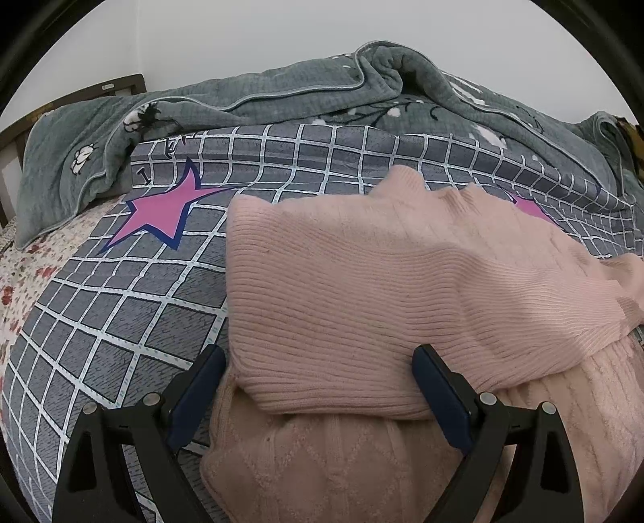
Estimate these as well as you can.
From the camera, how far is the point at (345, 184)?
267mm.
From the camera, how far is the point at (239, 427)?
83mm.
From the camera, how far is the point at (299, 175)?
296mm.
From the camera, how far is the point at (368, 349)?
104mm.
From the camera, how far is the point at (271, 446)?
76mm.
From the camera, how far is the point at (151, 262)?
171mm.
